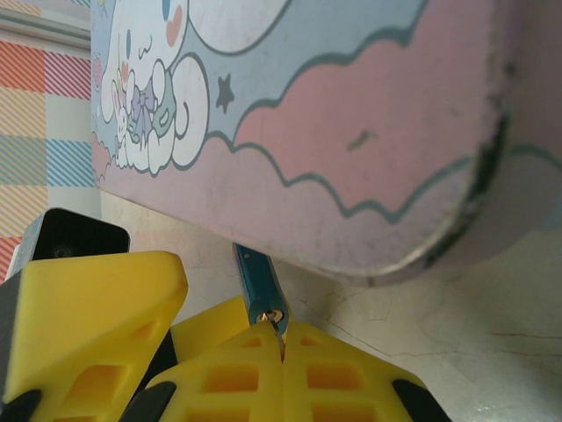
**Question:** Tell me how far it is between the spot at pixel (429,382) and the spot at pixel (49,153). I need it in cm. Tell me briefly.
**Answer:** Best guess: 69.8 cm.

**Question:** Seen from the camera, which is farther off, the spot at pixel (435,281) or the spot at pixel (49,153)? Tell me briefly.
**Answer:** That would be the spot at pixel (49,153).

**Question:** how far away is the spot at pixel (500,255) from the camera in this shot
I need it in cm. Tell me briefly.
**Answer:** Estimated at 8.9 cm.

